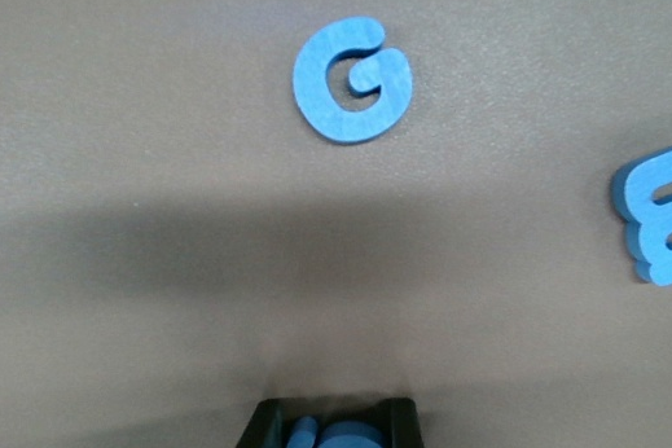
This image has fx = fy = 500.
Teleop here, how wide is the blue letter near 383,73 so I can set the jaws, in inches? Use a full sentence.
Side to side, the width of the blue letter near 383,73 is about 1.2 in.
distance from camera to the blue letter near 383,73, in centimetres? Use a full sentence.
The blue letter near 383,73 appears at a camera distance of 13.2 cm.
